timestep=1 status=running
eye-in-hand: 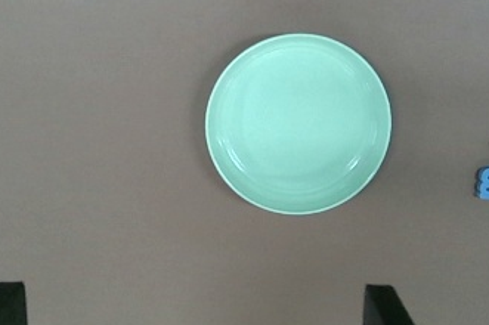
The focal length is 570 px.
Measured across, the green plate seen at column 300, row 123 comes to 0.201 meters.
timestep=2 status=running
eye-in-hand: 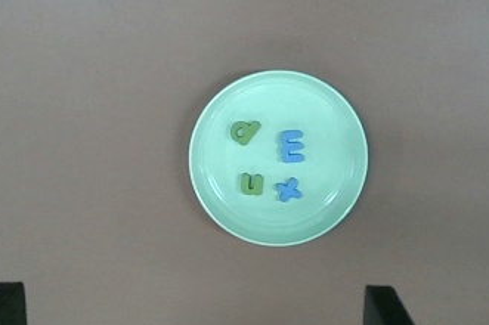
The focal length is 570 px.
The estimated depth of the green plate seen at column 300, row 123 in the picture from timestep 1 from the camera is 0.641 meters.
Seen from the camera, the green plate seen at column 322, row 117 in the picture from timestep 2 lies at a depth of 0.658 meters.
